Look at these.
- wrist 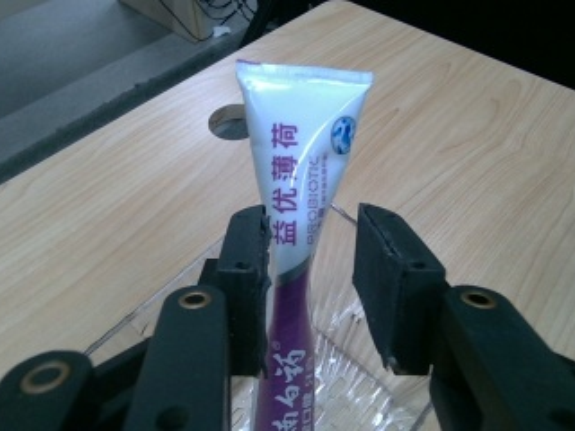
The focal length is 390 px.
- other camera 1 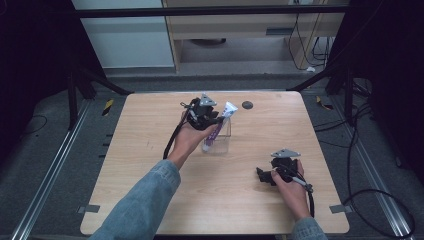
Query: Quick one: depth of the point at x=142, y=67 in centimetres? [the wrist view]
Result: around 141.1 cm
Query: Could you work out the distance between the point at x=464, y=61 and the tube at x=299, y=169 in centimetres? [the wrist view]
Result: around 38.2 cm
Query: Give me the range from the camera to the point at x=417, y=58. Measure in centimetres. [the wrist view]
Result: around 40.9 cm
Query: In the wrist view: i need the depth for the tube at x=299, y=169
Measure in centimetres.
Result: around 10.1 cm
